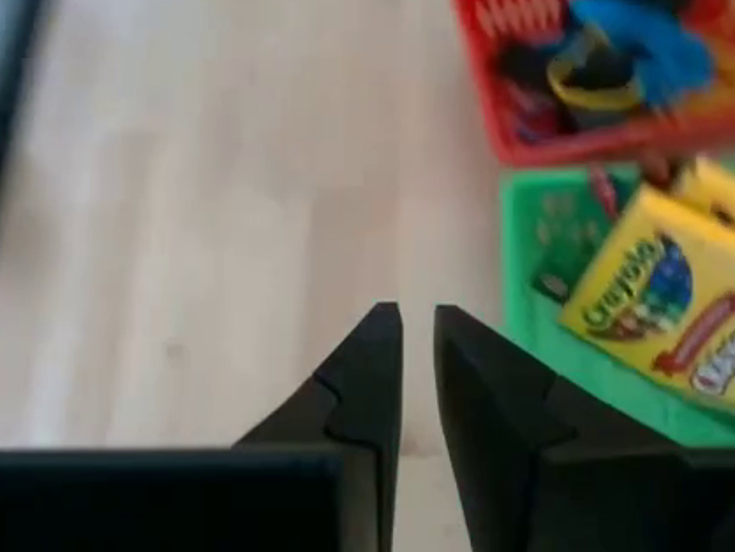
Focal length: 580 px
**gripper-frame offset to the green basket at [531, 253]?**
5.7 cm right, 3.6 cm down and 12.6 cm forward

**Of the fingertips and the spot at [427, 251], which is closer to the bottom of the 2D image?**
the fingertips

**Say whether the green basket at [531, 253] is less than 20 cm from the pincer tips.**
yes

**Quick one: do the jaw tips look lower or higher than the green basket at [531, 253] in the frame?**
lower

